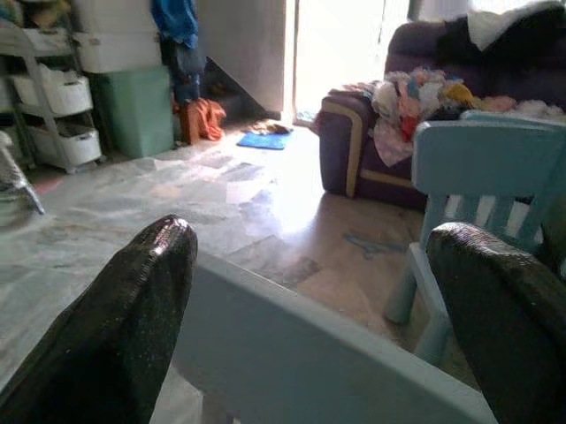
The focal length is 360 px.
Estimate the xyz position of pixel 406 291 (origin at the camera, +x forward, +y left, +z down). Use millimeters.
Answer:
(1106, -378, 250)

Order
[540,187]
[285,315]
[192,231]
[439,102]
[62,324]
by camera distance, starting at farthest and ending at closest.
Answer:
[439,102], [540,187], [285,315], [192,231], [62,324]

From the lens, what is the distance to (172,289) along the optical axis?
82mm

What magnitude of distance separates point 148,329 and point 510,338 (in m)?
0.07

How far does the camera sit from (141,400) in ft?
0.22

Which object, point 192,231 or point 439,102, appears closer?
point 192,231

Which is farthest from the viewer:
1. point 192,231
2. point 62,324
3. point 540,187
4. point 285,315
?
point 540,187

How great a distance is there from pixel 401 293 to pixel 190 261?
1.12 meters

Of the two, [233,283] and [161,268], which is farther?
[233,283]

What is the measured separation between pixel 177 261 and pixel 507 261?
0.236 feet

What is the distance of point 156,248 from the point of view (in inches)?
3.05

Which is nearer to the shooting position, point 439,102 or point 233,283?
point 233,283

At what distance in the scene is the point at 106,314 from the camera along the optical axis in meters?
0.06

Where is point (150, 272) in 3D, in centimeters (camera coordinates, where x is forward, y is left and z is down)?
(7.1, 2.6, 1.2)

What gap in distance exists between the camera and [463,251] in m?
0.09

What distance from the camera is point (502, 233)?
100.6cm

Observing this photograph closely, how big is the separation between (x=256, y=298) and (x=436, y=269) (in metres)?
0.25

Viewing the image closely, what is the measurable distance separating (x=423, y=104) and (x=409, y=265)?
0.84 meters

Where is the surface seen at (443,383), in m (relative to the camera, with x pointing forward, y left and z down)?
(0.269, -0.120, 0.130)

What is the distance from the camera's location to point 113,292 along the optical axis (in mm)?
65

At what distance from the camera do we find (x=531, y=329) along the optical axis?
0.211ft

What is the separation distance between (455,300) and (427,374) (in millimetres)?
222

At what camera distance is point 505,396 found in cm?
7.4
